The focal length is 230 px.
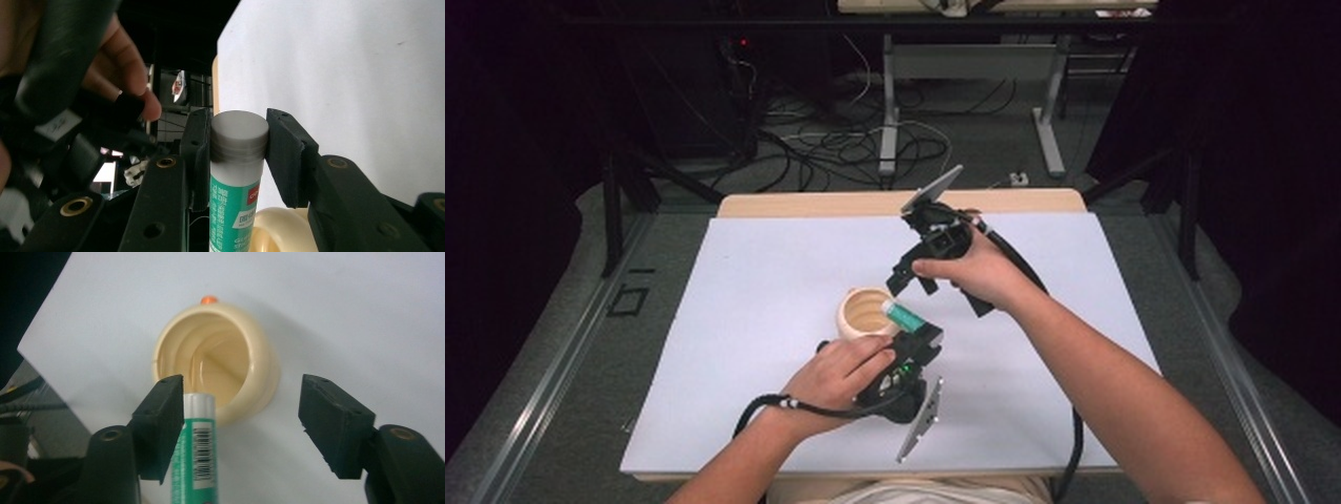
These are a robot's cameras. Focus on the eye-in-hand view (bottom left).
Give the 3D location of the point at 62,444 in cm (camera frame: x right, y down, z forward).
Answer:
(-87.6, 36.4, 124.4)

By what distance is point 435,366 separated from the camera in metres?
0.201

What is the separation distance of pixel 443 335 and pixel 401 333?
0.100ft

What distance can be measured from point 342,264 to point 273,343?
0.343ft

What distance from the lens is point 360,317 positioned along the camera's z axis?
22.4 centimetres

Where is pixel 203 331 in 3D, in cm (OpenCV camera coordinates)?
(-1.9, -4.8, 23.0)

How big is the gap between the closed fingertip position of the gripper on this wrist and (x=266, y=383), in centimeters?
6.5

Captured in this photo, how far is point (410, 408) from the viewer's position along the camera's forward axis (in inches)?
8.08

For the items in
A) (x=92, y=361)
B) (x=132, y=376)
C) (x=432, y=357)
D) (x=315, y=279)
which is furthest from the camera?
(x=92, y=361)

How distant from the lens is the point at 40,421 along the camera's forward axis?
1.323 meters

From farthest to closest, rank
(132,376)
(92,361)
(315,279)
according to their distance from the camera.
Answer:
(92,361)
(132,376)
(315,279)

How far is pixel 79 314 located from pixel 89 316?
22mm

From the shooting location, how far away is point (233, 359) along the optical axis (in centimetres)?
26.5

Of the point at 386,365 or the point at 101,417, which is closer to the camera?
the point at 386,365

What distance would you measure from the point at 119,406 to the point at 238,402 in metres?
0.217

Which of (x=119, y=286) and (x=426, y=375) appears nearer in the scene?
(x=426, y=375)

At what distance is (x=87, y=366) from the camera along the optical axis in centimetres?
33.9

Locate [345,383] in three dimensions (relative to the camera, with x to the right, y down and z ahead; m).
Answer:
(0.122, 0.004, 0.225)

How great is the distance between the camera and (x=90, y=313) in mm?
344

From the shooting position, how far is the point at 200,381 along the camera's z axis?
27.2cm

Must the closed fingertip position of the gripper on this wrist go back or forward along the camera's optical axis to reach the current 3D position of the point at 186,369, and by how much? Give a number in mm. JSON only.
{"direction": "forward", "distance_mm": 133}

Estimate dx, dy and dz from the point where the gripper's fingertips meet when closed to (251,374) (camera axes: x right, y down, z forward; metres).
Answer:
(0.012, -0.011, 0.049)

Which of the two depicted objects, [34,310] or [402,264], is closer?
[402,264]

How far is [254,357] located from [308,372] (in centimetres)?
10.2

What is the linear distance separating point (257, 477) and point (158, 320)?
229mm

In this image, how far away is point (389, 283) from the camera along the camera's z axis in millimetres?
217

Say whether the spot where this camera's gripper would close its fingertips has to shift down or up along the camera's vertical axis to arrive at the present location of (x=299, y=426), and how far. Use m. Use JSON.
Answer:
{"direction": "down", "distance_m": 0.041}
